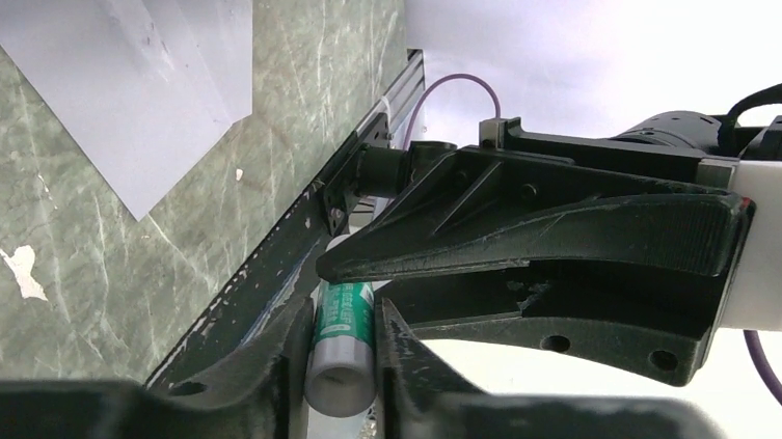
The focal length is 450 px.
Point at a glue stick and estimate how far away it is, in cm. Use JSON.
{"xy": [342, 343], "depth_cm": 10.7}
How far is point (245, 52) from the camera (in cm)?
35.5
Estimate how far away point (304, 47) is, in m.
0.43
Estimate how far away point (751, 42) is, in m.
0.57
